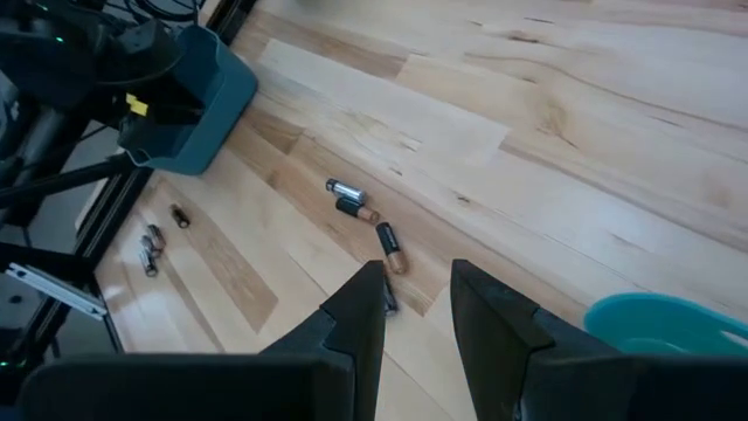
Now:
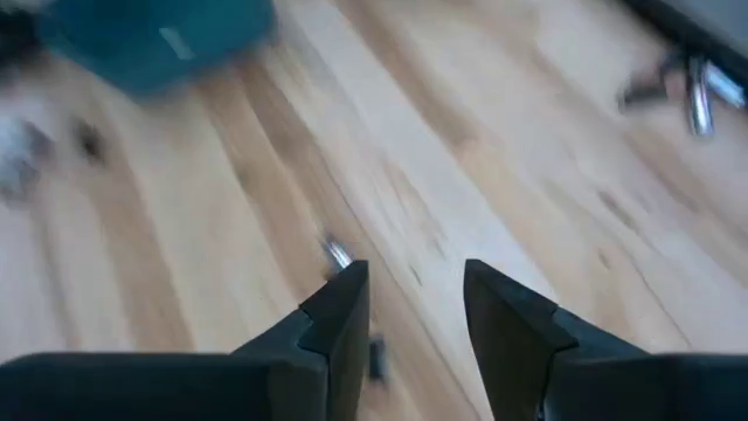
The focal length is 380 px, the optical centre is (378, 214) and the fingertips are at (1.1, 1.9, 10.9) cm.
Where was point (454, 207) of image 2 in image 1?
[410, 115]
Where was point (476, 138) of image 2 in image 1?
[405, 61]
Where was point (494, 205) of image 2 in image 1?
[436, 94]
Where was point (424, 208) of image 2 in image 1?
[387, 127]
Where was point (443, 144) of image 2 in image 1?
[387, 80]
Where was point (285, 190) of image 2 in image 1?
[296, 171]
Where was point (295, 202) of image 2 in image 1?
[305, 176]
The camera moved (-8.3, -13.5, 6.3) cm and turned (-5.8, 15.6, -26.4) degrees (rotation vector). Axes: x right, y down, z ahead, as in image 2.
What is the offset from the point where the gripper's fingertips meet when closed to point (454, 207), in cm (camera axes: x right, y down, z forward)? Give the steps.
Same point in image 1: (410, 115)
Lens distortion: small
Without the rotation = (410, 115) rotated by (5.8, -15.6, 26.4) degrees = (360, 76)
Shift in y = 76 − 207 = -131 px
Pixels from centre = 76 − 214 = -138 px
Depth = (focal length × move down − pixels from centre × move ahead) / shift = (380 × (-13.5) − (-138) × 6.3) / (-131) = (-5130 − (-869.4)) / (-131) = -4260.6 / (-131) = 32.5 cm
Right of the camera = (x − centre x) × depth / focal length = (454 − 378) × 32.5 / 380 = 6.5 cm
Down from the camera = (y − centre y) × depth / focal length = (207 − 214) × 32.5 / 380 = -0.6 cm
From the fingertips = (right, down, depth) − fingertips = (6.5, -0.6, 32.5) − (1.1, 1.9, 10.9) = (5.4, -2.5, 21.6) cm
Is that point where the fingertips would close? no
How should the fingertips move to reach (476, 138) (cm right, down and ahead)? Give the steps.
Same point in image 1: (405, 61)
Lens distortion: small
Without the rotation = (405, 61) rotated by (5.8, -15.6, 26.4) degrees = (381, 22)
Shift in y = 22 − 138 = -116 px
Pixels from centre = 22 − 214 = -192 px
Depth = (focal length × move down − pixels from centre × move ahead) / shift = (380 × (-13.5) − (-192) × 6.3) / (-116) = (-5130 − (-1209.6)) / (-116) = -3920.4 / (-116) = 33.8 cm
Right of the camera = (x − centre x) × depth / focal length = (476 − 378) × 33.8 / 380 = 8.7 cm
Down from the camera = (y − centre y) × depth / focal length = (138 − 214) × 33.8 / 380 = -6.8 cm
From the fingertips = (right, down, depth) − fingertips = (8.7, -6.8, 33.8) − (1.1, 1.9, 10.9) = (7.6, -8.7, 22.9) cm
Is that point where the fingertips would close? no
